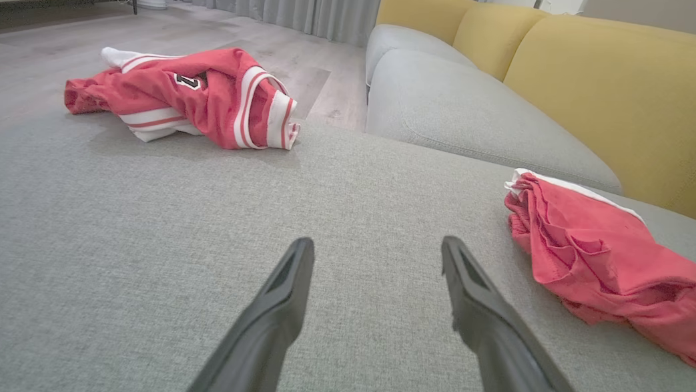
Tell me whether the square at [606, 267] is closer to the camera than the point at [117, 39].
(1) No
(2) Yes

2

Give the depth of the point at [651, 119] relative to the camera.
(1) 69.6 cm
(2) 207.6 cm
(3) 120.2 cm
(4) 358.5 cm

1

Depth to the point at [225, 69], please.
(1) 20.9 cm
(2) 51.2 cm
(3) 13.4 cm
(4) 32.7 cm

4

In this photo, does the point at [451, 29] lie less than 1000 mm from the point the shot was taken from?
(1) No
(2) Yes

1

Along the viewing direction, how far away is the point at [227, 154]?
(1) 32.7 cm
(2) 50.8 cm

1

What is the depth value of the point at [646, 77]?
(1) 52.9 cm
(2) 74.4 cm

2

